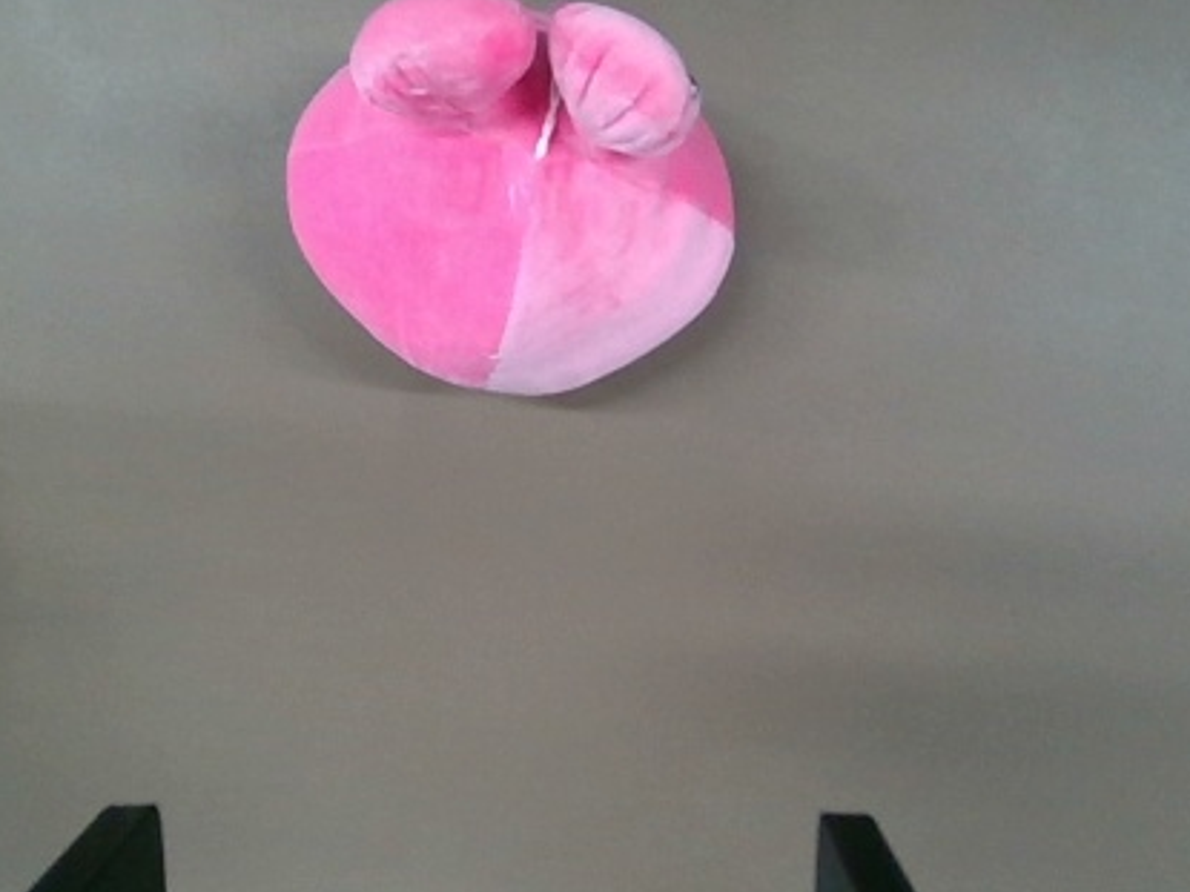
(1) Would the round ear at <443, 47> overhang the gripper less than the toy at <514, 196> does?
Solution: yes
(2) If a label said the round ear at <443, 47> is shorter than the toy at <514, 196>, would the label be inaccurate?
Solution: no
